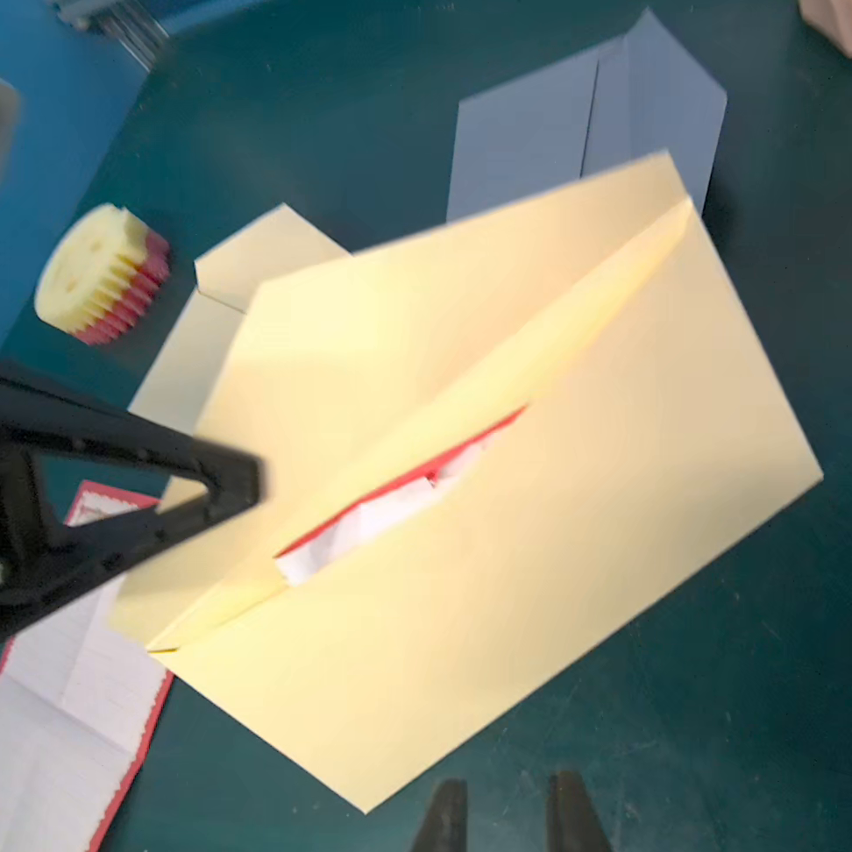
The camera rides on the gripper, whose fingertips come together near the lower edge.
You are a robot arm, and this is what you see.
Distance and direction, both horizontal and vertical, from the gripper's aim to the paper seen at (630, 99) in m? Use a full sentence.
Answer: For a straight-on approach to the paper seen at (630, 99), shift the end effector 0.072 m right and 0.116 m up.
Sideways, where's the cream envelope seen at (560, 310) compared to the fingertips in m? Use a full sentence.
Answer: I need to move sideways to line up with the cream envelope seen at (560, 310), and the move is 0.020 m right.
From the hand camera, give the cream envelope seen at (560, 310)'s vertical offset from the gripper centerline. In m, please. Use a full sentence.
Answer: To line the gripper up with the cream envelope seen at (560, 310) in its own frame, it must move 0.051 m up.
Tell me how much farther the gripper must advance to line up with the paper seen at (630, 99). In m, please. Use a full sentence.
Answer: The forward offset of the paper seen at (630, 99) from the gripper's fingertips along the gripper's pointing direction is 0.299 m.
